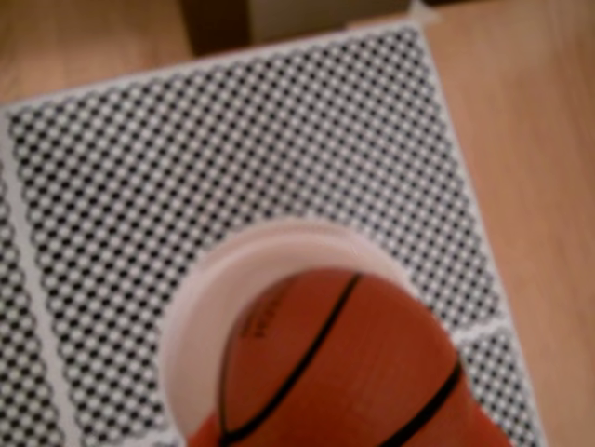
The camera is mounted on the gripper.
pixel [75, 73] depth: 59.3 centimeters
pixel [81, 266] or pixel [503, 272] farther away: pixel [503, 272]
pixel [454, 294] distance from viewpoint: 21.8 centimeters
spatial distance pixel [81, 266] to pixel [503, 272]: 27.1 centimeters
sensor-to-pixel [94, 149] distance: 19.2 centimeters
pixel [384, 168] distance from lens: 21.4 centimeters
